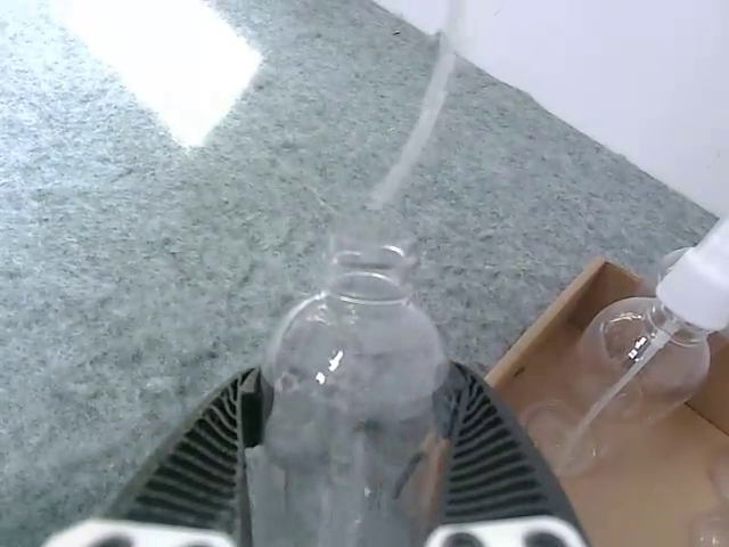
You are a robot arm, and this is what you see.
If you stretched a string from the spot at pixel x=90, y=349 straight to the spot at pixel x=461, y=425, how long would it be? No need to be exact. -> 23 cm
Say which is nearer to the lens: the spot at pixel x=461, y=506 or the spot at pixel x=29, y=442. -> the spot at pixel x=461, y=506
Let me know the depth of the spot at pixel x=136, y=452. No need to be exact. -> 24 cm
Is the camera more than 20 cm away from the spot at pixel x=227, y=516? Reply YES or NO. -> NO
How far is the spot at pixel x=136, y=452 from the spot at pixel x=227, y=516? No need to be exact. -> 19 cm
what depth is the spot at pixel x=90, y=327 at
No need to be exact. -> 27 cm
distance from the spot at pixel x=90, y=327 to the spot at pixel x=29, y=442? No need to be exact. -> 6 cm
